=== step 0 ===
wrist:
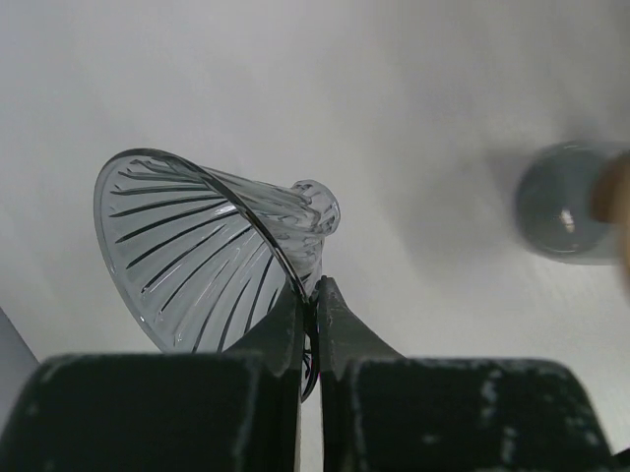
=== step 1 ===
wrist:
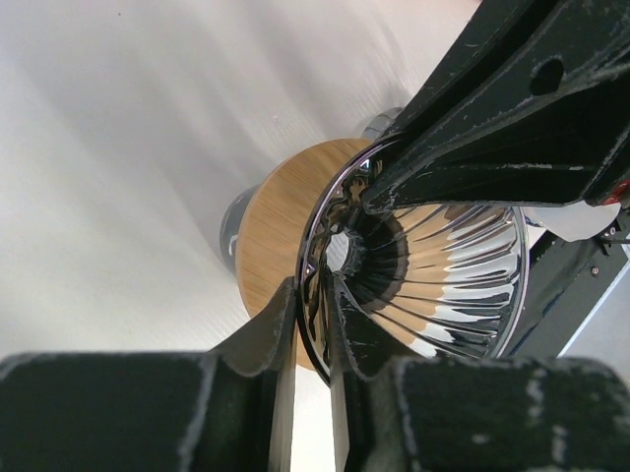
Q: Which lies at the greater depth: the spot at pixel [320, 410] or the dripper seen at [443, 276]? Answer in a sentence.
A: The spot at pixel [320, 410] is further away.
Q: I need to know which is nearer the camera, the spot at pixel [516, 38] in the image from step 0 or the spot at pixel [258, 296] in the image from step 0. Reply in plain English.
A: Should be the spot at pixel [258, 296] in the image from step 0.
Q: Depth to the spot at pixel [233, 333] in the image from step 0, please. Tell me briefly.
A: Around 17 cm.
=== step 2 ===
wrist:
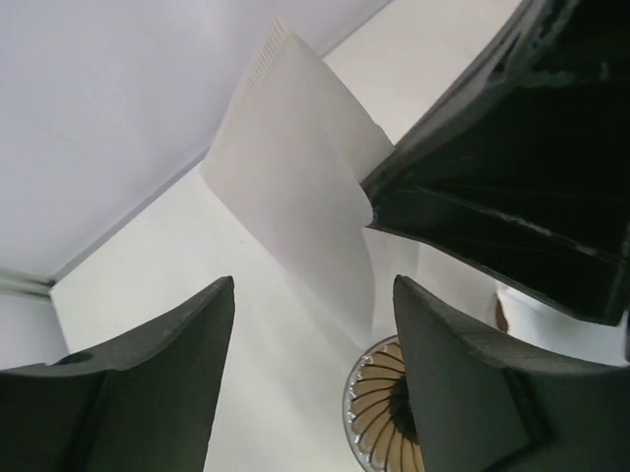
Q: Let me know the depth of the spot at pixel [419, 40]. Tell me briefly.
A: 60 cm.
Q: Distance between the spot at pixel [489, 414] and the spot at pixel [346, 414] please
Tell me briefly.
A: Around 24 cm, point to point.
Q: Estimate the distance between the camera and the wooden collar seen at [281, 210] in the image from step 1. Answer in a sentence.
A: It's 18 cm away.
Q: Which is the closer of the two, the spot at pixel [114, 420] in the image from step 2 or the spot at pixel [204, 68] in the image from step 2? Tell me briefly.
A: The spot at pixel [114, 420] in the image from step 2.
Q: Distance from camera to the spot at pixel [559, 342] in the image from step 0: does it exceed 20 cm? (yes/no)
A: Yes
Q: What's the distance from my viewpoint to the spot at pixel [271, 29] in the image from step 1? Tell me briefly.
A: Roughly 31 cm from the viewpoint.
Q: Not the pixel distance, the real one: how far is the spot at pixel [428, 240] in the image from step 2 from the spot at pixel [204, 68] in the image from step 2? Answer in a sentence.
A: I get 54 cm.
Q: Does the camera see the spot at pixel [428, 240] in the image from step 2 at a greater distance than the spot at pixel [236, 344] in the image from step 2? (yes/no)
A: No
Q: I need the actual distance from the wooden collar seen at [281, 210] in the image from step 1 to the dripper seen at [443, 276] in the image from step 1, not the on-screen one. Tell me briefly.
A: Approximately 9 cm.
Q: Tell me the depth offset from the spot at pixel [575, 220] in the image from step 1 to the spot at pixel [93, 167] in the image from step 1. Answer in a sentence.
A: Depth difference is 5 cm.
